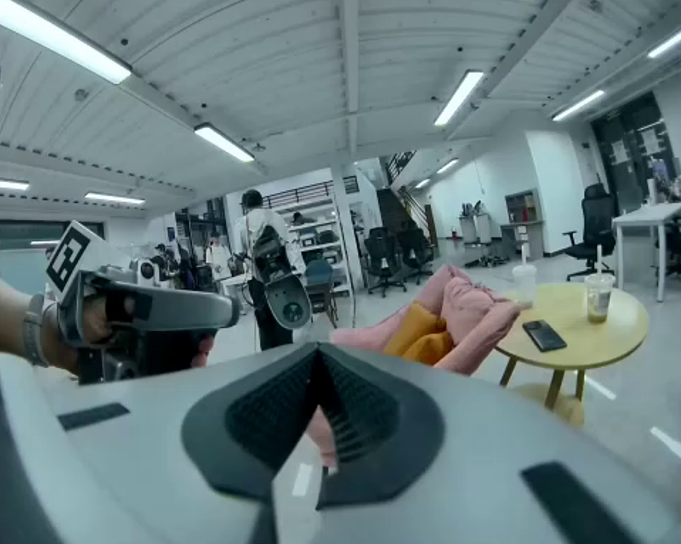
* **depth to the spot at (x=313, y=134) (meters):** 2.92
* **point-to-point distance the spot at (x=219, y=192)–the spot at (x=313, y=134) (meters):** 2.41
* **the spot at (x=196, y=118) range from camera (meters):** 1.80
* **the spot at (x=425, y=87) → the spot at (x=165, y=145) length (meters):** 3.60
